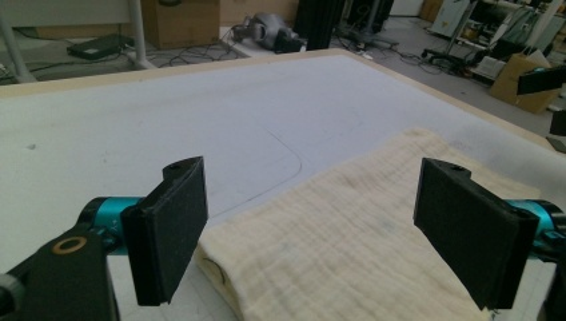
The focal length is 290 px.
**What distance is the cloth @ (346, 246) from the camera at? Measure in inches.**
8.0 in

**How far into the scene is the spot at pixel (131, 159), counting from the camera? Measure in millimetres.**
236 mm

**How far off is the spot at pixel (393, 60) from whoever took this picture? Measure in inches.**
119.2 in

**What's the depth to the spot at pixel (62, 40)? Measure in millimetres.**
2004 mm

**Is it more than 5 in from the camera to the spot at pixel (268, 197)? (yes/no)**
yes

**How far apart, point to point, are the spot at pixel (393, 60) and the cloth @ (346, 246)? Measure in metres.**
3.232 m

